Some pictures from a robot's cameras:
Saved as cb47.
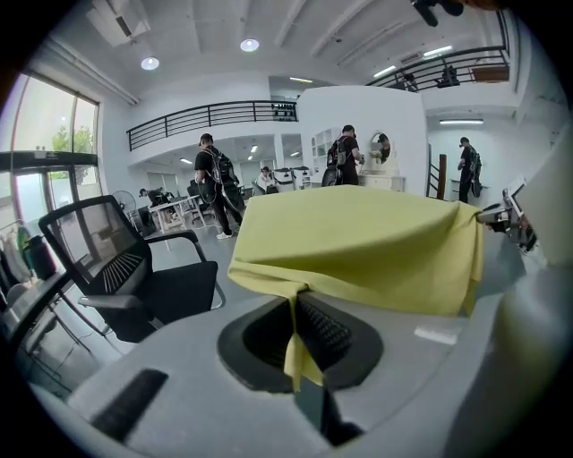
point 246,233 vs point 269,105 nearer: point 246,233
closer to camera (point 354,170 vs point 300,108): point 354,170
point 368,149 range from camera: 7.0 ft
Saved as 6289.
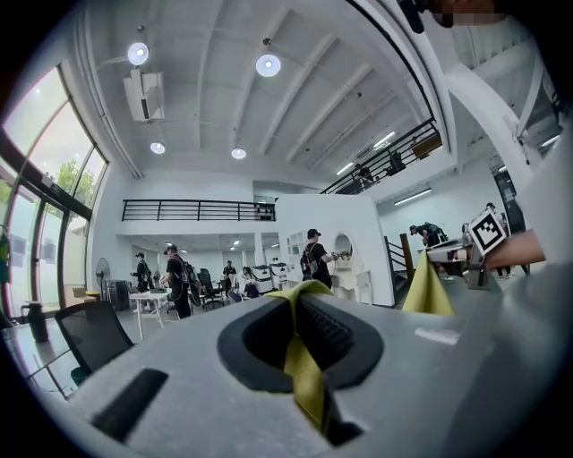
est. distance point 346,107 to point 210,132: 17.1 ft
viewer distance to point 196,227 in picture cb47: 9.1 ft
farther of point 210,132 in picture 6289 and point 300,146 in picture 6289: point 300,146 in picture 6289
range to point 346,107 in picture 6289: 13.0 ft
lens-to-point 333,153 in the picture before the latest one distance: 6.6 ft
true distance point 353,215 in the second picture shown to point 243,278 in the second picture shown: 10.5 ft
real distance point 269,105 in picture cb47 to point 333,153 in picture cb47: 11.9 ft
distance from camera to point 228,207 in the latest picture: 15.8 ft
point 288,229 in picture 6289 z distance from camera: 15.1 ft
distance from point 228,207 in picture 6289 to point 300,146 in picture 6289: 13.3 ft
